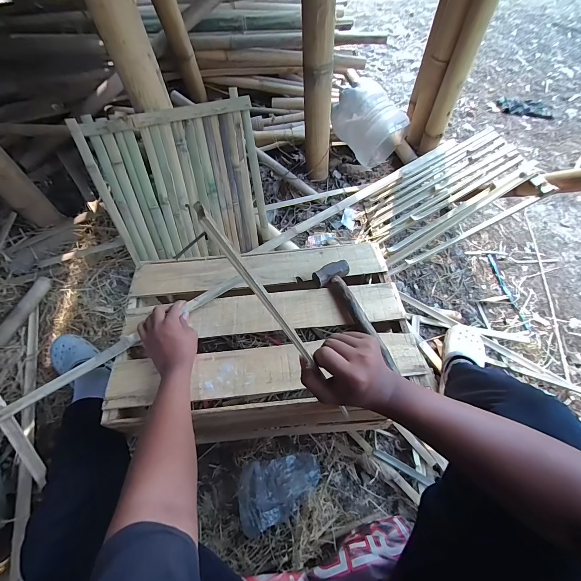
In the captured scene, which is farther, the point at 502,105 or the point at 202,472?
the point at 502,105

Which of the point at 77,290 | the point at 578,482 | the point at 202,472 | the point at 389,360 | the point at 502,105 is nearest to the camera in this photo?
the point at 578,482

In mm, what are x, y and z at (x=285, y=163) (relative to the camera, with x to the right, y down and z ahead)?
(-21, -556, 1309)

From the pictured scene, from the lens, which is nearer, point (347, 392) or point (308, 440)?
point (347, 392)

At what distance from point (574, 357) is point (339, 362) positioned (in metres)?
1.01

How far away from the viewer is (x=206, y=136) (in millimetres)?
880

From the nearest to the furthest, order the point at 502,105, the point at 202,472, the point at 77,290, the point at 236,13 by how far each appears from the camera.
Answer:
the point at 202,472 → the point at 77,290 → the point at 236,13 → the point at 502,105

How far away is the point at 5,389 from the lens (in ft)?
2.69

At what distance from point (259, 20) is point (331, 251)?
4.301 feet

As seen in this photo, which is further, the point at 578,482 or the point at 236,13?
the point at 236,13

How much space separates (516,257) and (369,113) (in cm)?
79.2

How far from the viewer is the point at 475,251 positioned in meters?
1.13

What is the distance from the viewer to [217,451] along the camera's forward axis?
78.9cm

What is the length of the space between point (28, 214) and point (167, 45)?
2.682ft

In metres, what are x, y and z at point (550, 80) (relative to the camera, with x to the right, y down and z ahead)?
(1.619, -1.305, 1.858)

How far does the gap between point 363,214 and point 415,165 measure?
0.27 meters

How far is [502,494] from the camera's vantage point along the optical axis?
31.9cm

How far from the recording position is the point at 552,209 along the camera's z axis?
124.7 centimetres

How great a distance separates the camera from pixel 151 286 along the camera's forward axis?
0.68 metres

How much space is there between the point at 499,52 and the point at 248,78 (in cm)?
182.6

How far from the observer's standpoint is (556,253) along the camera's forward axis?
1147 mm

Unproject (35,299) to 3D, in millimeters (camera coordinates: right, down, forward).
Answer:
(-823, 30, 964)

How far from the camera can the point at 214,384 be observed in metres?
0.55
